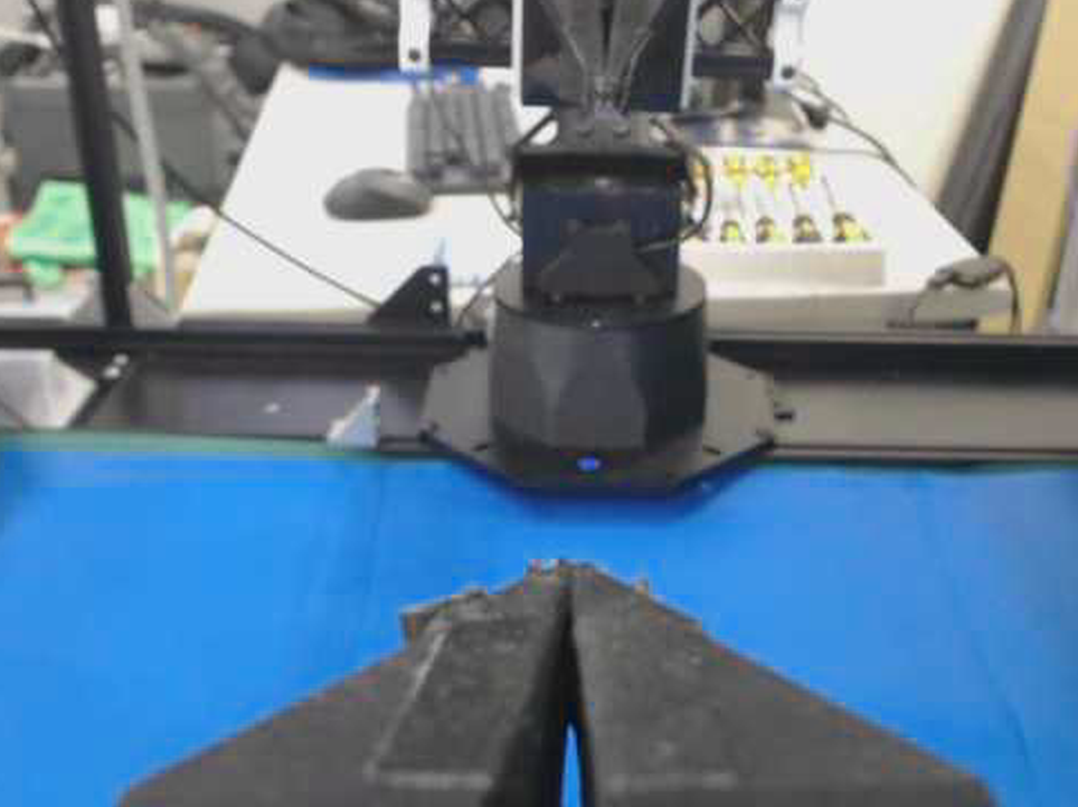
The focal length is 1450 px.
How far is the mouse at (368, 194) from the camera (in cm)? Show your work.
Actual size ≈ 9.3 cm
Edge pixels: (327, 194), (430, 194)
Apparent size = 430 - 327 = 103 px
Depth = focal length · actual size / apparent size = 1450 · 9.3 / 103 = 130.9 cm
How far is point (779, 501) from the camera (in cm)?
78.9
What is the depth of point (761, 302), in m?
1.193
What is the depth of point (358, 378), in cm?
91.1
